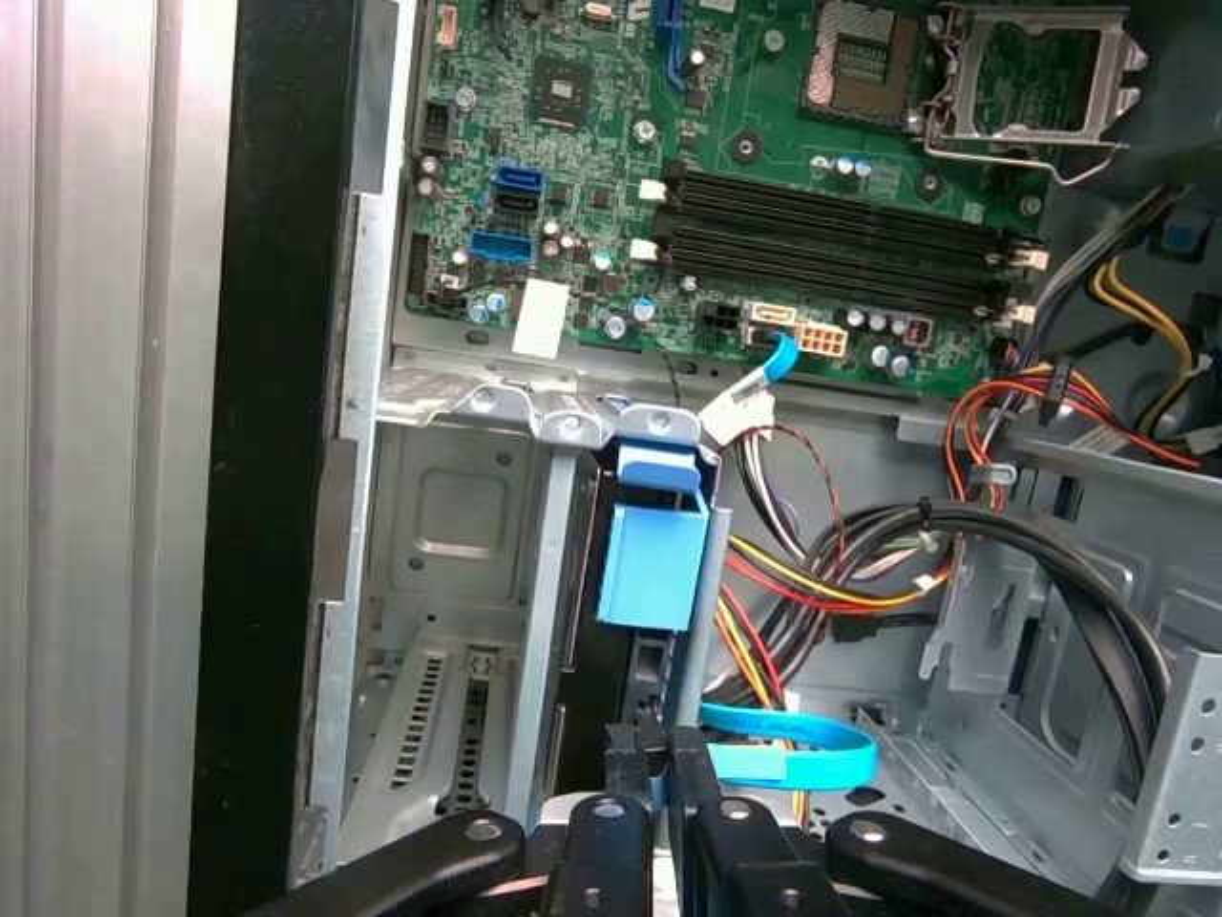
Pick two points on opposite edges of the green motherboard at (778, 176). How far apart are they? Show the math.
Actual size ~ 24.5 cm
Edges: (417, 125), (1037, 214)
Size in pixels = sqrt((1037 - 417)**2 + (214 - 125)**2) = 626 px
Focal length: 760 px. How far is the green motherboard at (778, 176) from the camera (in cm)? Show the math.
Depth = focal length * actual size / size in pixels = 760 * 24.5 / 626 = 29.7 cm
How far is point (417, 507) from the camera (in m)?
0.314
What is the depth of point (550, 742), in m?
0.176
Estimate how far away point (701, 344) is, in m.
0.299
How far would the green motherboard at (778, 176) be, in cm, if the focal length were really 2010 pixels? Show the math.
Depth = focal length * actual size / size in pixels = 2010 * 24.5 / 626 = 78.7 cm
